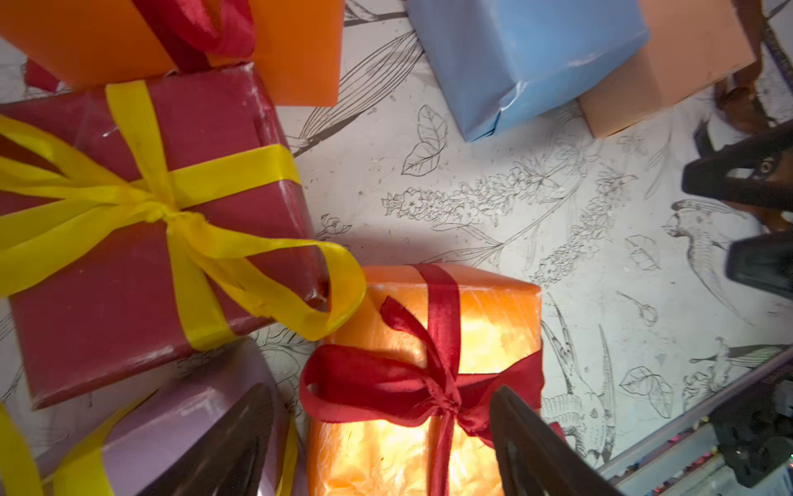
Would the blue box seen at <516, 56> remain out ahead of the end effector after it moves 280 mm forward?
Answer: no
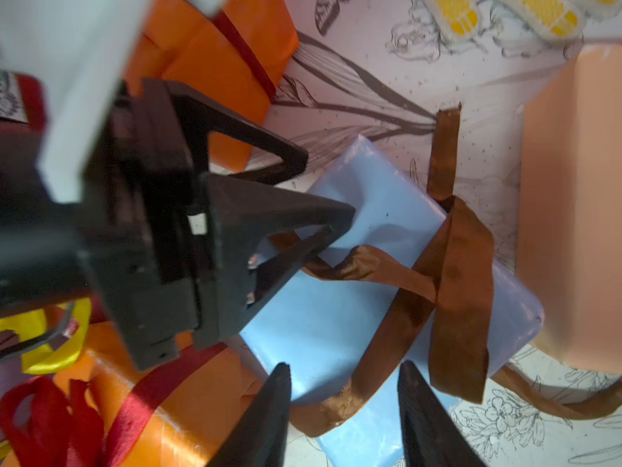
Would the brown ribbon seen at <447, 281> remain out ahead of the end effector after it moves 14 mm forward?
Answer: yes
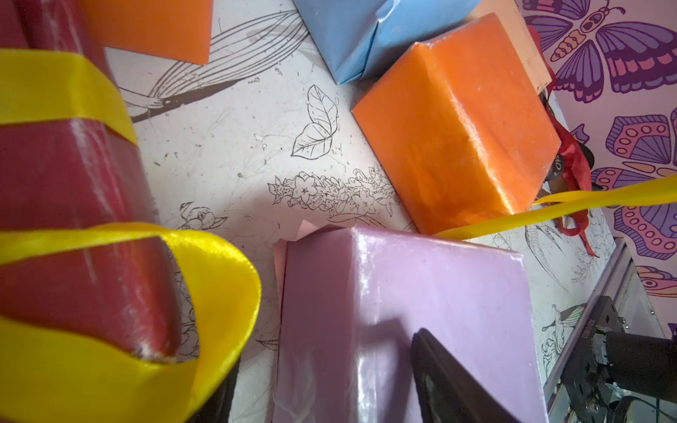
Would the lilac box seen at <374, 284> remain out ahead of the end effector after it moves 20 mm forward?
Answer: no
